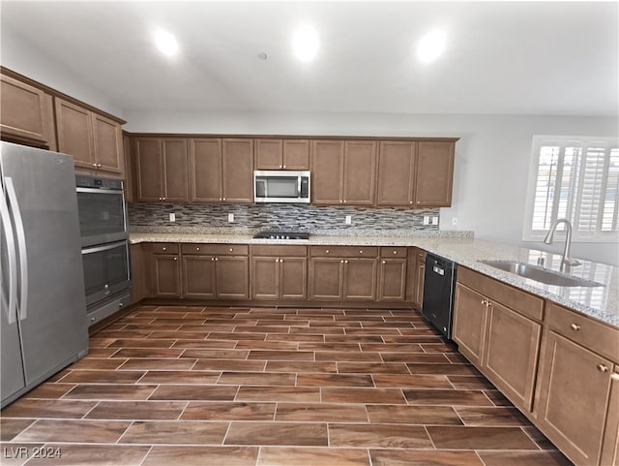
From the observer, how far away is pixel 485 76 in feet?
9.32

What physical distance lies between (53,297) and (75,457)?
3.73 ft

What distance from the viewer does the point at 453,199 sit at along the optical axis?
392cm

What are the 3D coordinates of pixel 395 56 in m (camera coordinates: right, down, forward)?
(0.79, -1.62, 2.54)

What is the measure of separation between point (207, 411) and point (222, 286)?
1.86m

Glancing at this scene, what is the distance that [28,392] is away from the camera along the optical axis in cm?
194

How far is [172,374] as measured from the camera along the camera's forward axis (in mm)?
2174

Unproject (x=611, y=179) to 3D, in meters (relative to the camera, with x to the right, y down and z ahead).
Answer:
(4.19, -0.74, 3.84)

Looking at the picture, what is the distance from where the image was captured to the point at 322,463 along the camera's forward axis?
146cm

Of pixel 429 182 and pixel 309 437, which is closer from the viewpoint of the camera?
pixel 309 437

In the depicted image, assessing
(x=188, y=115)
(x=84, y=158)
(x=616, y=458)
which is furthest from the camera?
(x=188, y=115)

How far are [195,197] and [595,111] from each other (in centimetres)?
544

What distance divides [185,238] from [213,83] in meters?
1.87

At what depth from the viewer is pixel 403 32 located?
2.22 metres

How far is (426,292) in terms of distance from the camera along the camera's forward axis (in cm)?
315

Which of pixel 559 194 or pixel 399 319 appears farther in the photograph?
pixel 559 194

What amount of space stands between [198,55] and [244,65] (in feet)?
1.36

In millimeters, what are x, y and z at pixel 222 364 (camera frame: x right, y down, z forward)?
(-722, 1097, 2307)

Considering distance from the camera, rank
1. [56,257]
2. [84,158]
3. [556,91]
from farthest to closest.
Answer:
[556,91]
[84,158]
[56,257]

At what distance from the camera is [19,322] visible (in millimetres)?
1824

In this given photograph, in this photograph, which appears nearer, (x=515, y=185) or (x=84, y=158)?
(x=84, y=158)

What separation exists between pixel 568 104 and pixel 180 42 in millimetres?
4457

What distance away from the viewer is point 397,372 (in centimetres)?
223
